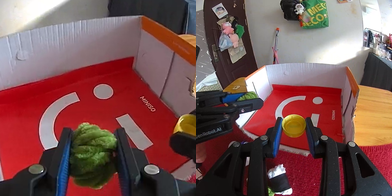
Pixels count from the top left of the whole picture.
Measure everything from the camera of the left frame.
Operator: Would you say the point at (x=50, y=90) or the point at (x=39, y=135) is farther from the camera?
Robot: The point at (x=50, y=90) is further.
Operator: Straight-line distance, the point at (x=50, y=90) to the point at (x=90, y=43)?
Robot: The distance is about 9.7 cm.
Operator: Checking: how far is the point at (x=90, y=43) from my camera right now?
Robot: About 27.5 cm from the camera.
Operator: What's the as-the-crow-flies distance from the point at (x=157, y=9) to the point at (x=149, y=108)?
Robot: I'd say 79.0 cm.
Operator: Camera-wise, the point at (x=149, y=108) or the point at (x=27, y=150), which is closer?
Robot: The point at (x=27, y=150).
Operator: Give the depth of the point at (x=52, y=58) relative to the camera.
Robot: The depth is 26.5 cm.
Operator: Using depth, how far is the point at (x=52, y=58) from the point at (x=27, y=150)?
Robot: About 13.3 cm apart.
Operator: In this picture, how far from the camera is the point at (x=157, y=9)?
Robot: The point at (x=157, y=9) sits about 88.0 cm away.
